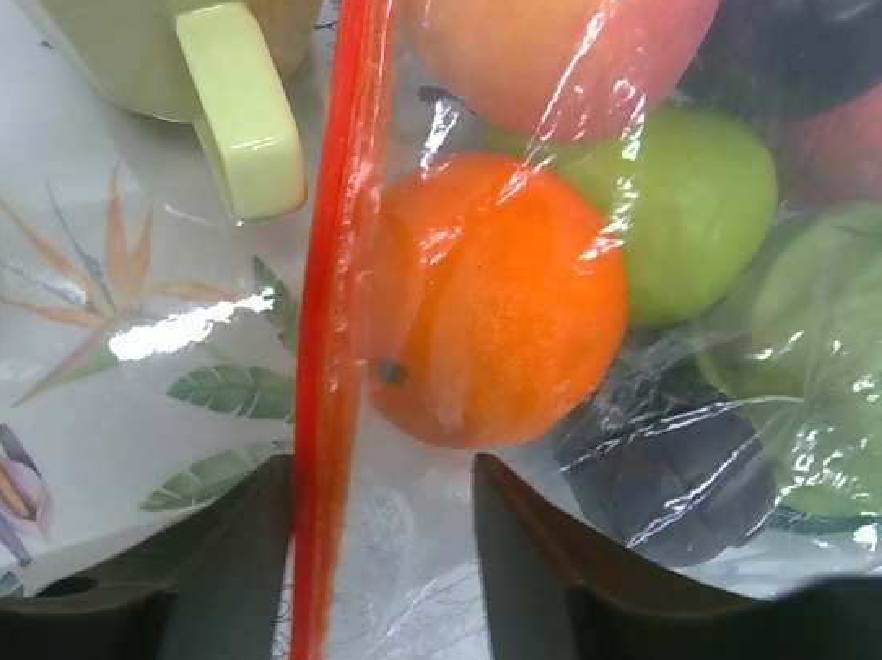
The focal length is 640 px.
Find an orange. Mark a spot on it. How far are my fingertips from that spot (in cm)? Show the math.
Where the fingertips would meet: at (381, 471), depth ≈ 14.9 cm
Orange: at (497, 283), depth ≈ 15.4 cm
Forward = object depth - fingertip depth = 15.4 - 14.9 = 0.5 cm
Right of the fingertips ≈ 2.8 cm
Down from the fingertips ≈ -4.5 cm
Distance = √(forward² + right² + down²) = √(0.5² + 2.8² + (-4.5)²) = 5.3 cm
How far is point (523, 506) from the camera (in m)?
0.107
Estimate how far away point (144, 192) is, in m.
0.207
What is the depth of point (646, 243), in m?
0.169
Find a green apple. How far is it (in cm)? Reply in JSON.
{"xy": [685, 187], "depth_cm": 16.6}
